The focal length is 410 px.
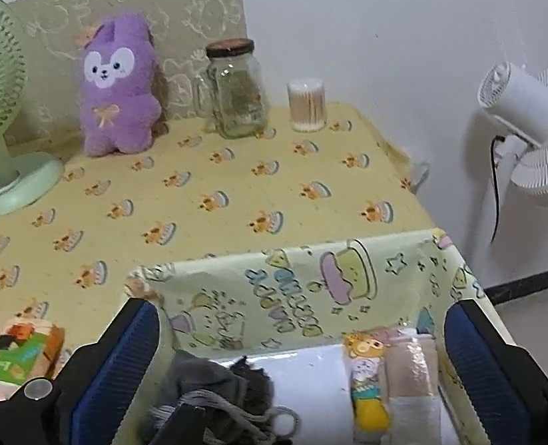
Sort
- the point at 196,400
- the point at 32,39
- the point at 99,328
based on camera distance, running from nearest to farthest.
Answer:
the point at 196,400
the point at 99,328
the point at 32,39

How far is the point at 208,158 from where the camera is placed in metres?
0.562

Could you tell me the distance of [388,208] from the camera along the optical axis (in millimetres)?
424

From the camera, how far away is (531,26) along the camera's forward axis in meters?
0.641

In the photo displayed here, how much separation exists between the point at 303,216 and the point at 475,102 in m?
0.538

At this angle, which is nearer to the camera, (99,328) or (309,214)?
(99,328)

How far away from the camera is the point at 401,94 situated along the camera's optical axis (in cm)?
71.3

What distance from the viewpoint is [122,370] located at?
9.0 cm

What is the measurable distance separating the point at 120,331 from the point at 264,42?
24.87 inches

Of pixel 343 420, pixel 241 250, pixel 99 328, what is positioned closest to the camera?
pixel 343 420

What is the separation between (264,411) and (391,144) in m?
0.642

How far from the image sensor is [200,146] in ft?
1.942

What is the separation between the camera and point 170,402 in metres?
0.180

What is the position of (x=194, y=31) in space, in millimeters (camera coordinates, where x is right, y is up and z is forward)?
(-134, 310, 615)

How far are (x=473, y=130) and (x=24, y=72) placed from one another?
812mm

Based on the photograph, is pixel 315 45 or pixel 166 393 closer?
pixel 166 393

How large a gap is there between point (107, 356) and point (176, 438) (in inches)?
1.09

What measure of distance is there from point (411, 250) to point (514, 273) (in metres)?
1.041

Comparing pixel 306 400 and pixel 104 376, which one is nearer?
pixel 104 376

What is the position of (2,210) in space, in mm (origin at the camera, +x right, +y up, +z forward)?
(-388, 10, 495)

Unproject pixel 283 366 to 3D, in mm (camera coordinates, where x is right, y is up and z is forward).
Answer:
(6, -99, 269)

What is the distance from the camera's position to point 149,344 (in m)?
0.108

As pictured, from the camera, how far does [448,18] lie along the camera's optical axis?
63.1 cm
